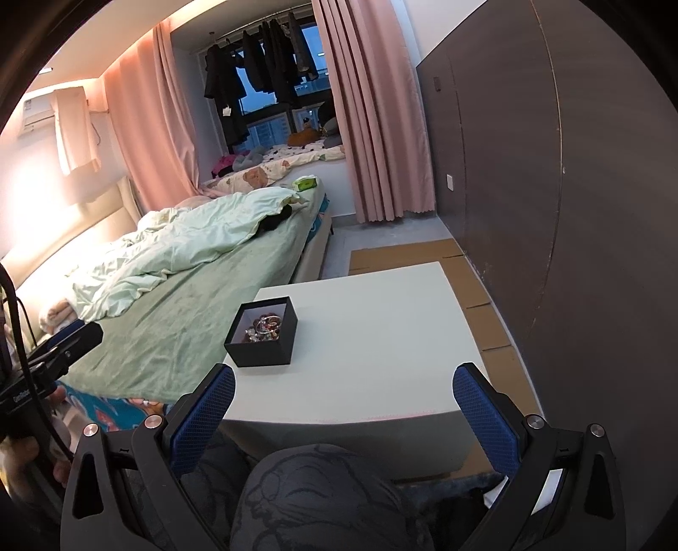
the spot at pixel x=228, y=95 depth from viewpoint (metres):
1.75
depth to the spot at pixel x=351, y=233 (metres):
1.99
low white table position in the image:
x=373, y=335
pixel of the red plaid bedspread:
Not visible
